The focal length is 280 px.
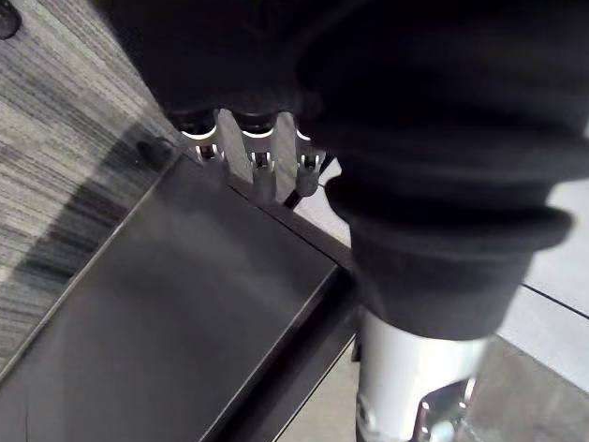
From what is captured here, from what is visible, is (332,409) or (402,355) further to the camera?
(332,409)

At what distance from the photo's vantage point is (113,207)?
0.65 m

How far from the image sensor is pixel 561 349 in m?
0.44

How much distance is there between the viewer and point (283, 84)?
0.07 meters

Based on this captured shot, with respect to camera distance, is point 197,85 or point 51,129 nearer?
point 197,85

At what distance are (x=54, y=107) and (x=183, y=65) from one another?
1.994 feet

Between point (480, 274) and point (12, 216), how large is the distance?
747 mm

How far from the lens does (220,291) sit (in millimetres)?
245

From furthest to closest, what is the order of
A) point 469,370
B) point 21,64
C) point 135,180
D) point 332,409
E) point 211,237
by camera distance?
point 135,180 > point 21,64 > point 211,237 > point 332,409 > point 469,370

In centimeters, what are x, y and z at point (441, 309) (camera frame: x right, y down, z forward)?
(3.8, 2.3, 7.1)

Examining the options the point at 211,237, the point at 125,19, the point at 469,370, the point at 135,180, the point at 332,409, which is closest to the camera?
the point at 125,19

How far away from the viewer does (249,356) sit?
0.20 meters

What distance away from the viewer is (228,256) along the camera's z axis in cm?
26.2

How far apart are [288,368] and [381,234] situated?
0.15m

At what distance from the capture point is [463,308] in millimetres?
69

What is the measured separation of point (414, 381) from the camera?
0.09 m

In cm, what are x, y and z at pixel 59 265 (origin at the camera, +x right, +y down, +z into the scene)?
(-51.3, 9.8, 62.9)

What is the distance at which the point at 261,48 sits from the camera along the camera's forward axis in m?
0.06

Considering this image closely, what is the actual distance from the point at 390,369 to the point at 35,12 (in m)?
0.68

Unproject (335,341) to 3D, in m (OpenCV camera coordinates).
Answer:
(0.026, 0.076, 0.173)

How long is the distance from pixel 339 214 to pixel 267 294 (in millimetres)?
158

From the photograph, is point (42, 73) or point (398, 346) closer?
point (398, 346)

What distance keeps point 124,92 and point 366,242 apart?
65.4cm
